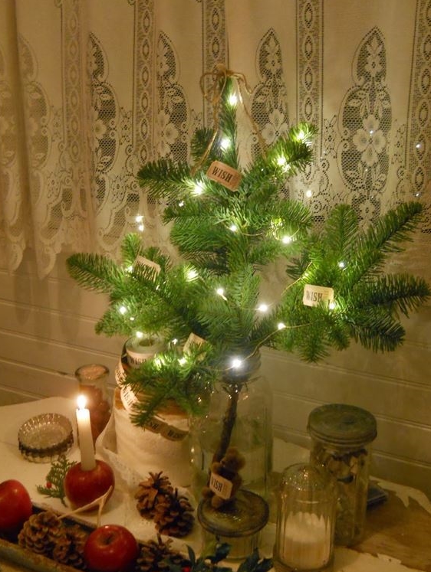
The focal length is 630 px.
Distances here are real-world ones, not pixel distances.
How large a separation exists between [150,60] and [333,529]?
0.84 meters

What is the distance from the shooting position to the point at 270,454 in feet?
3.46

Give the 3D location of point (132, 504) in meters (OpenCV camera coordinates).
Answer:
(-0.14, 0.37, 1.08)

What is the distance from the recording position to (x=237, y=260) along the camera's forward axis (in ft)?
3.02

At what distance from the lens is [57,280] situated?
1.53m

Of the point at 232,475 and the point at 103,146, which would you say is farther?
the point at 103,146

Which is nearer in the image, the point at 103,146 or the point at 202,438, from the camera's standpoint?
the point at 202,438

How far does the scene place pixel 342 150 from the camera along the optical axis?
1.04m

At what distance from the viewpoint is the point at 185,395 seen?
895 millimetres

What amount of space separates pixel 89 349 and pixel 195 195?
0.71 m

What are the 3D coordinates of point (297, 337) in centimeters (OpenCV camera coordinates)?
(12, 7, 89)

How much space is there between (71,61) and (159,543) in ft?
2.88

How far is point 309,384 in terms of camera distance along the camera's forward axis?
4.27ft

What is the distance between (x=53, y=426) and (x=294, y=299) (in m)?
0.62

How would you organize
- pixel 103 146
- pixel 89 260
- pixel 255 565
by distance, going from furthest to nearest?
1. pixel 103 146
2. pixel 89 260
3. pixel 255 565

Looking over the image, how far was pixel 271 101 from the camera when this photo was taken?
3.49ft

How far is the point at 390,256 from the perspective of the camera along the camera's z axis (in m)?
1.07

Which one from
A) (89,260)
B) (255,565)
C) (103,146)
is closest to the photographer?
(255,565)

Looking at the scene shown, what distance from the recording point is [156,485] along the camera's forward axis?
1.04 meters

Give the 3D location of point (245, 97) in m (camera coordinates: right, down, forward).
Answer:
(0.05, -0.32, 1.08)

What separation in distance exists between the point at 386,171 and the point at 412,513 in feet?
1.92

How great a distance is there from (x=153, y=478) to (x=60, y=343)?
643 millimetres

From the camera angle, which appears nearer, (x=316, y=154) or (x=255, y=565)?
(x=255, y=565)
